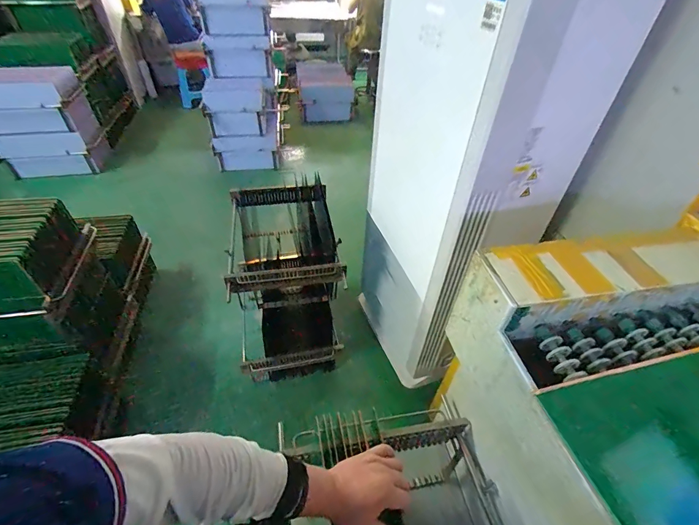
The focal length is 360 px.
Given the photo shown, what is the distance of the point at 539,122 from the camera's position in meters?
0.832

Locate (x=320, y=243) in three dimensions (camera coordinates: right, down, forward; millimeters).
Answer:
(-148, -96, 1822)

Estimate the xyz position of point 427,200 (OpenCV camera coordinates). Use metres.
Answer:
(0.331, -0.263, 1.504)

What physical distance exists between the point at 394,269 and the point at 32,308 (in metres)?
1.396

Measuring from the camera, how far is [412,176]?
145.9 cm

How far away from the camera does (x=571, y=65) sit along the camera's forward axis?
0.755 m

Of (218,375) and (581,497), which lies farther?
(218,375)

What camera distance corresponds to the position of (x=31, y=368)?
1.243 m

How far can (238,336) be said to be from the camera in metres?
1.682

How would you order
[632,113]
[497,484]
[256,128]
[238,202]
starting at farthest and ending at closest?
[256,128], [238,202], [632,113], [497,484]

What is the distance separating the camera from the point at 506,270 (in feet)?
2.101

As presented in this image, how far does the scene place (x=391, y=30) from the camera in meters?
1.047

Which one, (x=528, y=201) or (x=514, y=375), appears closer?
(x=514, y=375)

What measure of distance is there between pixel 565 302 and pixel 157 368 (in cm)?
163.6

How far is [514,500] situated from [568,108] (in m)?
0.848

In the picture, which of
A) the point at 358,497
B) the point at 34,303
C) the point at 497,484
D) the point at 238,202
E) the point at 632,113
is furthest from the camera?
the point at 238,202

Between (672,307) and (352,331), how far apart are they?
1335mm

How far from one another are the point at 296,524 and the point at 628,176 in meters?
1.243

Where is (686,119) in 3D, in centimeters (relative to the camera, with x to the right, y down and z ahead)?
(83.3, -35.2, 88.2)

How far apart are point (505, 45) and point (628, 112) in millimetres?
530

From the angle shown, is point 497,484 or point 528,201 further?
point 528,201

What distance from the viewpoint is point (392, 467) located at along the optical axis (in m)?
0.542

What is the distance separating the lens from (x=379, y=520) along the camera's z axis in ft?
1.597
